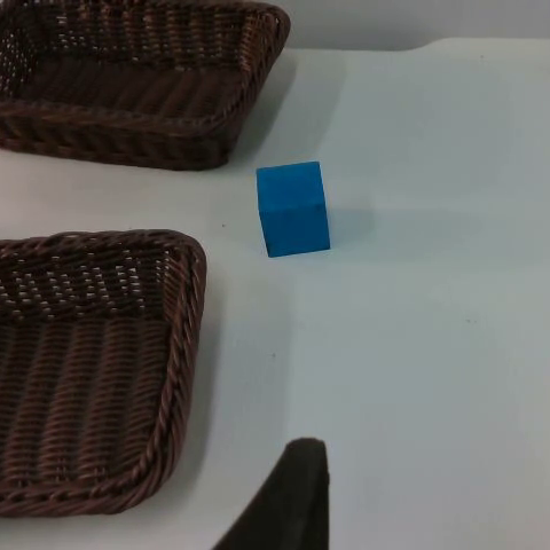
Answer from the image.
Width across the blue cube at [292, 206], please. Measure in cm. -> Maybe 4.8 cm.
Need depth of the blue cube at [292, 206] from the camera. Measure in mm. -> It's about 501 mm away.
